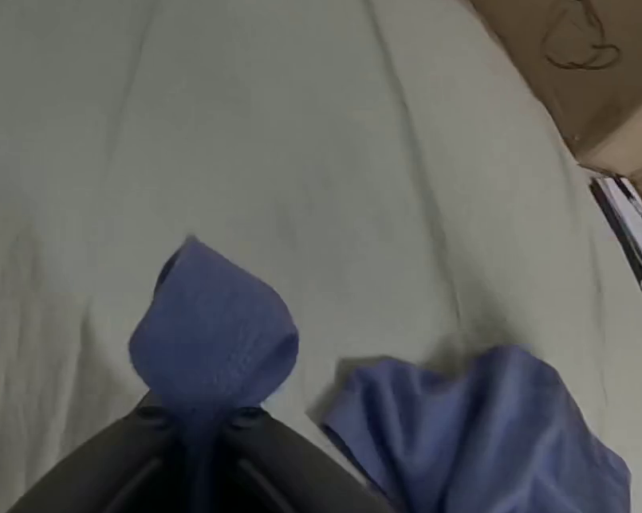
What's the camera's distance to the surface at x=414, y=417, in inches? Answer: 9.1 in
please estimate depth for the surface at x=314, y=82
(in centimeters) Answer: 31.5 cm
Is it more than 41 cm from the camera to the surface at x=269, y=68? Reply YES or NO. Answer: NO
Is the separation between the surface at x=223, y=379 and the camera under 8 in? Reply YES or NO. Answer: YES
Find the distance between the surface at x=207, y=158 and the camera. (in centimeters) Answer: 23.3 cm
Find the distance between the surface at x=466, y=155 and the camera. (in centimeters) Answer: 39.1 cm
